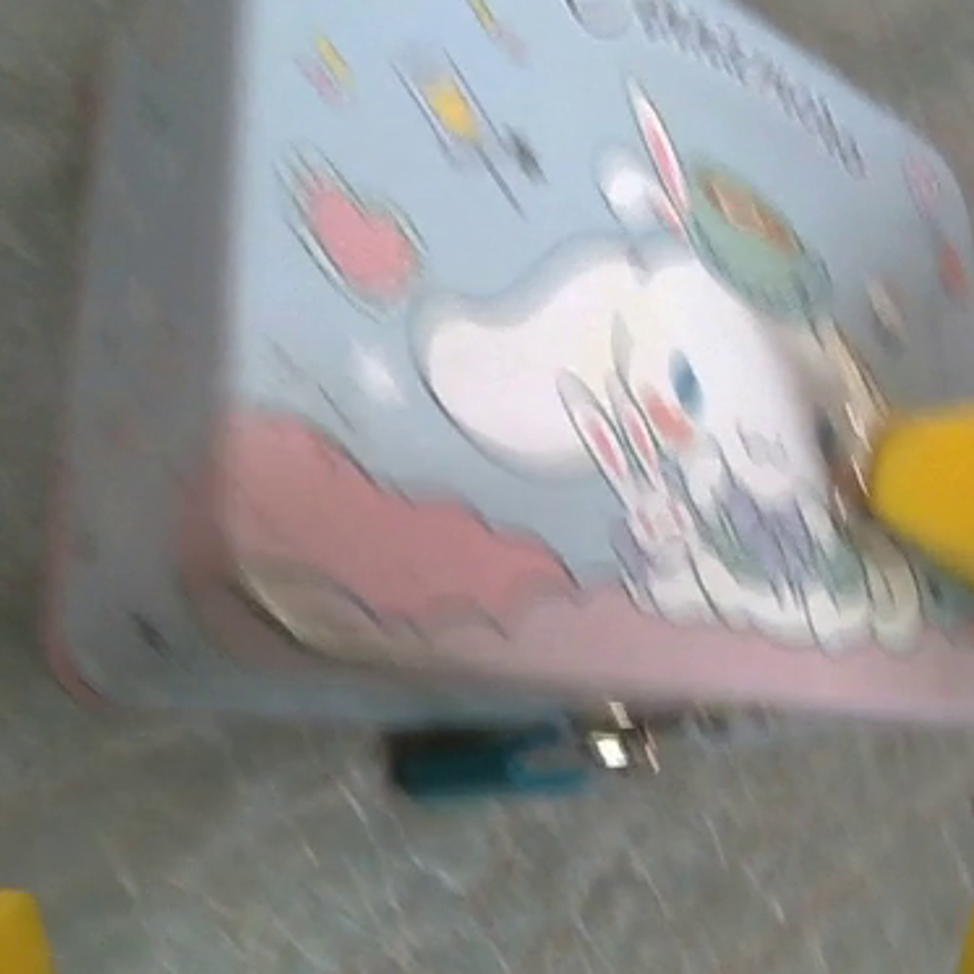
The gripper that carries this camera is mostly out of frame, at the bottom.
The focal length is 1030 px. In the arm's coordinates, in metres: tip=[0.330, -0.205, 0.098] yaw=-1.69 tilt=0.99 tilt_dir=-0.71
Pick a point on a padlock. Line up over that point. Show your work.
Padlock: pixel (507, 763)
Where the gripper would land: (144, 926)
Offset right in the image ≈ 0.057 m
Offset up in the image ≈ 0.028 m
Image right, in the arm's axes = (cos(yaw), sin(yaw)) = (cos(-1.69), sin(-1.69)) = (-0.119, -0.993)
Image up, in the arm's axes = (-sin(yaw), cos(yaw)) = (0.993, -0.119)
Move = offset right * image right + offset up * image up = 0.057 * (-0.119, -0.993) + 0.028 * (0.993, -0.119) = (0.021, -0.060) m
New position = tip + move = (0.330, -0.205) + (0.021, -0.060) = (0.351, -0.265) m
Distance to move = sqrt(0.021^2 + (-0.060)^2) = 0.064 m
Lined up before moving (within 0.02 m)? 0.064 >= 0.02, so no
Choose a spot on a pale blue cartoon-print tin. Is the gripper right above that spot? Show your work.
Pale blue cartoon-print tin: pixel (450, 325)
Where the gripper would land: (144, 926)
Offset right in the image ≈ 0.003 m
Offset up in the image ≈ 0.071 m
Image right, in the arm's axes = (cos(yaw), sin(yaw)) = (cos(-1.69), sin(-1.69)) = (-0.119, -0.993)
Image up, in the arm's axes = (-sin(yaw), cos(yaw)) = (0.993, -0.119)
Move = offset right * image right + offset up * image up = 0.003 * (-0.119, -0.993) + 0.071 * (0.993, -0.119) = (0.070, -0.011) m
New position = tip + move = (0.330, -0.205) + (0.070, -0.011) = (0.400, -0.216) m
Distance to move = sqrt(0.070^2 + (-0.011)^2) = 0.071 m
Lined up (within 0.02 m)? 0.071 >= 0.02, so no
